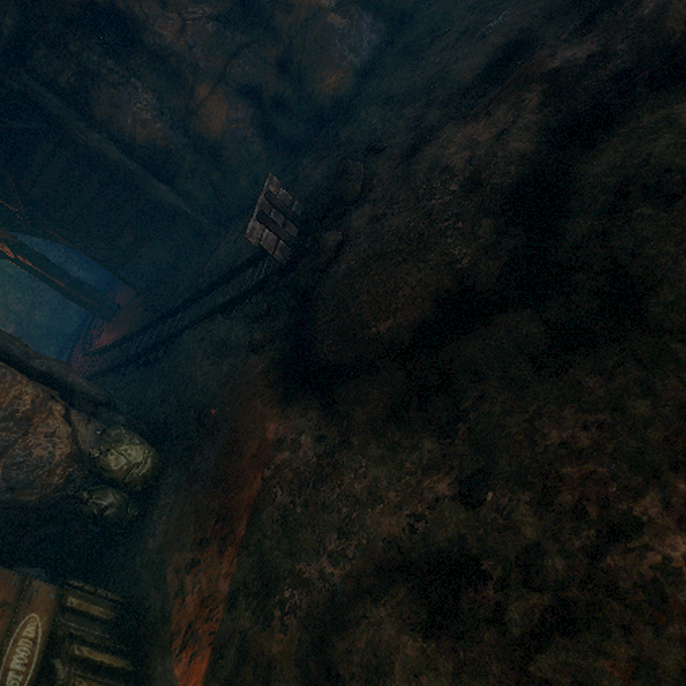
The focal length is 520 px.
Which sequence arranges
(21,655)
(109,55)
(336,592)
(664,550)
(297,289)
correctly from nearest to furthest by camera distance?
(664,550) < (336,592) < (21,655) < (297,289) < (109,55)

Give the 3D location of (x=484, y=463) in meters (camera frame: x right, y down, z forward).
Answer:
(0.74, 0.63, 2.90)

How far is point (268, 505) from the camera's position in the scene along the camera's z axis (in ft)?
13.0

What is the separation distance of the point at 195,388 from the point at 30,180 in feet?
21.4

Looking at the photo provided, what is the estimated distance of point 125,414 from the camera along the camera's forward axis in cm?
687

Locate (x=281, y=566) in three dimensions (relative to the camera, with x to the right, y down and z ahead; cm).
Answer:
(-43, 147, 349)

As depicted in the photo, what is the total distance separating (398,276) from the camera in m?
4.23

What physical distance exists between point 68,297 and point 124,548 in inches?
332

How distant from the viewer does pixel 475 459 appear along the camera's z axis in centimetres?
296

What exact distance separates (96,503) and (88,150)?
6.18 m

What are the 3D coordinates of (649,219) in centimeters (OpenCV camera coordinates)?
(162, -67, 293)

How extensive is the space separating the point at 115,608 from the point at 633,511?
4.18m

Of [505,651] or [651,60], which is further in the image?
[651,60]

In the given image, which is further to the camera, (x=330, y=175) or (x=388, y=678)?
(x=330, y=175)

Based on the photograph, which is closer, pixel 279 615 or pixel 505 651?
pixel 505 651

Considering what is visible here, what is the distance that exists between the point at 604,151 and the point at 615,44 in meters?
1.22

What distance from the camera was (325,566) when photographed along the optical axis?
3.23 m

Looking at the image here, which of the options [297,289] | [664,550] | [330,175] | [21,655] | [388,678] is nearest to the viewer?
[664,550]

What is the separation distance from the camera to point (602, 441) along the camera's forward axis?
2.52 meters

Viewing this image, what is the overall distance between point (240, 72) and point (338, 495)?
7.84 m

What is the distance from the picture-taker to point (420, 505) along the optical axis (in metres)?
3.01

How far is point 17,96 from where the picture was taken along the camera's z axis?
25.5 ft

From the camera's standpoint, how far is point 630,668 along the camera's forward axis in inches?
76.7
